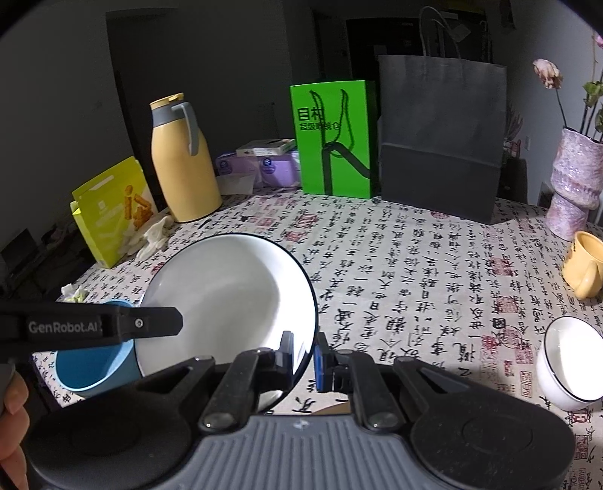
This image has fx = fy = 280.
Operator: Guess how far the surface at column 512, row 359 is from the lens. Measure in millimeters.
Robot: About 266 mm from the camera.
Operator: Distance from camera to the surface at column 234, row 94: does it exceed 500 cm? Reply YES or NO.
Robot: NO
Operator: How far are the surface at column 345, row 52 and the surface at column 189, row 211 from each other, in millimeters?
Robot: I get 4444 mm.
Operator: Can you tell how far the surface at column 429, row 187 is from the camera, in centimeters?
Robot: Depth: 53.6 cm.
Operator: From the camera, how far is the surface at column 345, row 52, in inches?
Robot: Close to 134.4 in.
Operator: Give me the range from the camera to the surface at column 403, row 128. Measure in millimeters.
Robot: It's roughly 497 mm from the lens.
